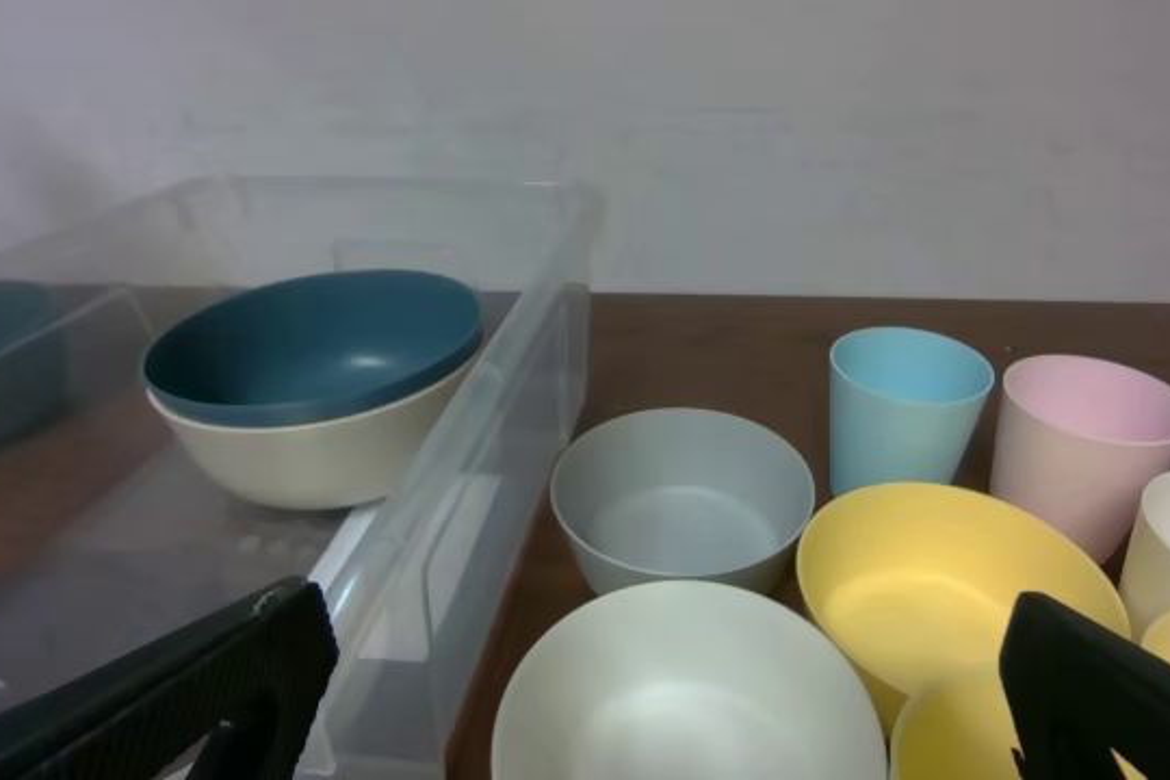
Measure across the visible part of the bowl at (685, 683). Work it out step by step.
Real size ≈ 11.5 cm
Edges: (510, 680), (859, 680)
Size in pixels = 859 − 510 = 349 px
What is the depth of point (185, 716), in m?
0.068
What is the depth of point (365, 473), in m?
0.338
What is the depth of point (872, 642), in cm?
30.7
